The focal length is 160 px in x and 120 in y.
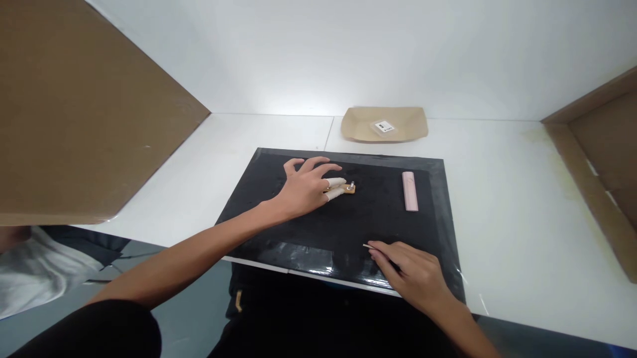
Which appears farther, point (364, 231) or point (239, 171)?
point (239, 171)

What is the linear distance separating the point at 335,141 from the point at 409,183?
217 millimetres

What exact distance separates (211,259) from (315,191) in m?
0.182

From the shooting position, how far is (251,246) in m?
0.297

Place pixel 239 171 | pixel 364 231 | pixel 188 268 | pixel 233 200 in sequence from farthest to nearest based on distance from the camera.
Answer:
pixel 239 171
pixel 233 200
pixel 364 231
pixel 188 268

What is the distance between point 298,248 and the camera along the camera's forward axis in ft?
0.940

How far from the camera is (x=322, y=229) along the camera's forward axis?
296 mm

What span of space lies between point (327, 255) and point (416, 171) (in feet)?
0.933

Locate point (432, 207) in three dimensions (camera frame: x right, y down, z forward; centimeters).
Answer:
(20.9, 7.3, 29.7)

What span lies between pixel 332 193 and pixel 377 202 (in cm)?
9.7

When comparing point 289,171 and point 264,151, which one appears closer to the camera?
point 289,171

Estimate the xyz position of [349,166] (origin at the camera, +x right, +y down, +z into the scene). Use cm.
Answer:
(6.4, -3.6, 36.2)

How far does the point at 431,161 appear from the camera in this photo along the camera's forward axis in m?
0.346

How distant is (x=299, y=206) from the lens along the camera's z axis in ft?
0.755

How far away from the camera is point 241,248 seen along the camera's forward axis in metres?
0.297

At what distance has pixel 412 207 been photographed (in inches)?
11.32

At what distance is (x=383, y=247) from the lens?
0.238 metres

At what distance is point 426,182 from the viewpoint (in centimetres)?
32.1

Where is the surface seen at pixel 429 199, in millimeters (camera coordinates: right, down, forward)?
(208, 56, 305)

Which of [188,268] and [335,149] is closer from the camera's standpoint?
[188,268]

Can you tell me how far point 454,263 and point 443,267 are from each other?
1.9cm

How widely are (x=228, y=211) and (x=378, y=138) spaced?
40.7 centimetres

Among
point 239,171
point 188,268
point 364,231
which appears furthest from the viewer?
point 239,171
